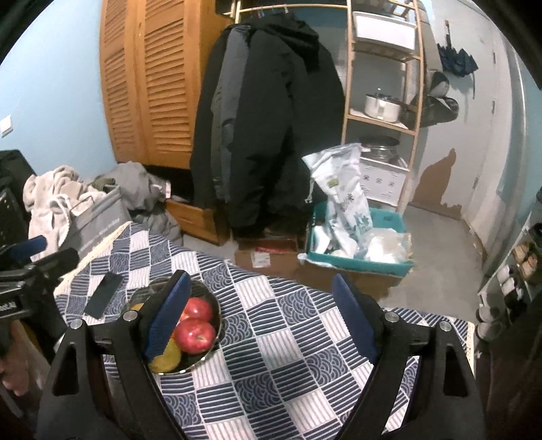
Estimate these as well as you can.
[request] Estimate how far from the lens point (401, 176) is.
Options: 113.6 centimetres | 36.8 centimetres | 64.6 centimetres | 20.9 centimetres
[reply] 64.6 centimetres
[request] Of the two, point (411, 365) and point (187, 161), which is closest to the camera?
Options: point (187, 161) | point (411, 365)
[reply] point (411, 365)
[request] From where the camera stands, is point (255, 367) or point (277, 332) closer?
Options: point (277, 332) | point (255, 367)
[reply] point (255, 367)
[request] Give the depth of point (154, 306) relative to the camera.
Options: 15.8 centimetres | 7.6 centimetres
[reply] 7.6 centimetres
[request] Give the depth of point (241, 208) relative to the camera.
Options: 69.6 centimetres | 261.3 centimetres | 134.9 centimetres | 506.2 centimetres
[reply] 69.6 centimetres
